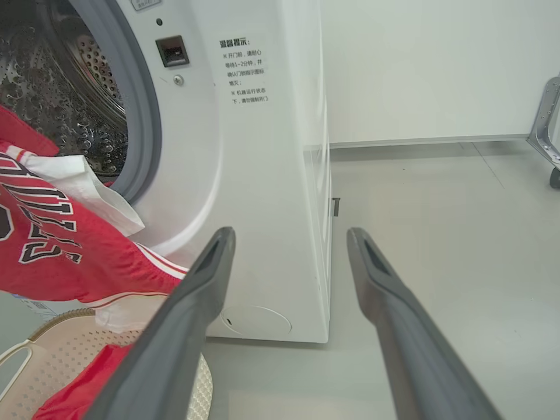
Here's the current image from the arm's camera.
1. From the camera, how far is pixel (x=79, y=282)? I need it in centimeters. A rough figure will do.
Around 32 centimeters.
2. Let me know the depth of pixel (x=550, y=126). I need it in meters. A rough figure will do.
The camera is 0.74 meters from pixel (x=550, y=126).
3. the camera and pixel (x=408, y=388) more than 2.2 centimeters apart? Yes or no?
Yes.
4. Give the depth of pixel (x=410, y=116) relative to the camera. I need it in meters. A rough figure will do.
It's 0.78 meters away.
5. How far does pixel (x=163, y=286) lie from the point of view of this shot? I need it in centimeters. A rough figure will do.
Somewhere near 31 centimeters.
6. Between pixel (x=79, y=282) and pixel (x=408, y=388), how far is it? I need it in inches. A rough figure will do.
That's roughly 15 inches.
